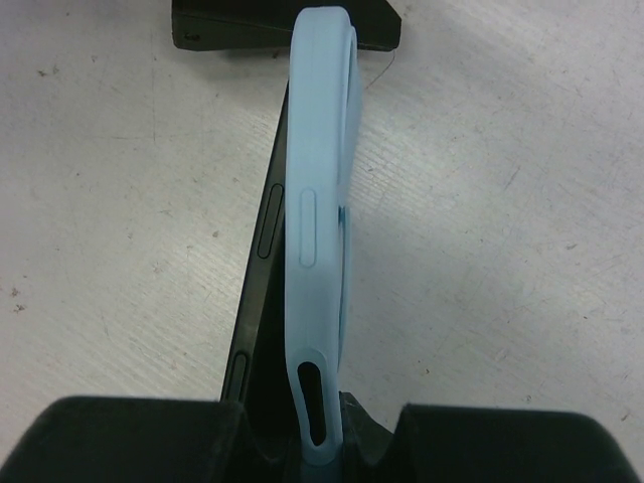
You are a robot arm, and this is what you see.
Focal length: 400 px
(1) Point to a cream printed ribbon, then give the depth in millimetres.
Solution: This image doesn't seem to have a cream printed ribbon in it.
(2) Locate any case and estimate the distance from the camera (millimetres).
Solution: <320, 162>, 84 mm
